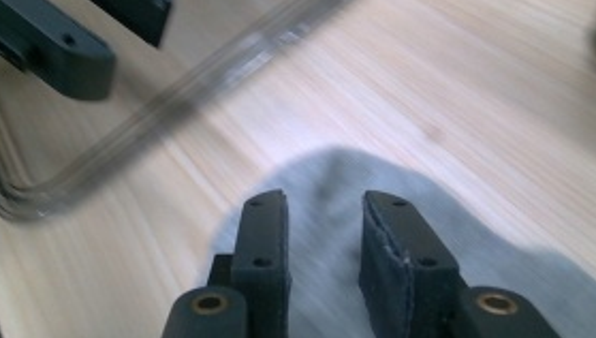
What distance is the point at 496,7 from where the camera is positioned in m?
0.166

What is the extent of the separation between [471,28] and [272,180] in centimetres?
8.6

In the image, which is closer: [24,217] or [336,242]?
[336,242]

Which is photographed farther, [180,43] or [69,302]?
[180,43]

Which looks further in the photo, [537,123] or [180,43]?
[180,43]

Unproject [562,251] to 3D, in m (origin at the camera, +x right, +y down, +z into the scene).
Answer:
(0.067, 0.021, 0.118)

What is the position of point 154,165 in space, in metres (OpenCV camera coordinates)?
(-0.053, -0.001, 0.170)

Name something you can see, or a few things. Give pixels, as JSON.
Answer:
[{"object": "grey sock", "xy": [526, 287]}]

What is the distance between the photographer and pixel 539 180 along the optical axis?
0.425 feet

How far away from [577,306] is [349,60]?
0.106 m

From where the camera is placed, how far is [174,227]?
0.154 m

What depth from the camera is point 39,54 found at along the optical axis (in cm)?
12.1

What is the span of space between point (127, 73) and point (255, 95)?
0.213ft

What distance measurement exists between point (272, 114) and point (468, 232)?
0.078 m

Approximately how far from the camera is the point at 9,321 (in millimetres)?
150

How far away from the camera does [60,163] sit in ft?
0.596

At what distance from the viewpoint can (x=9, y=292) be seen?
0.157 m

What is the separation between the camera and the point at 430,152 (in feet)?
0.469
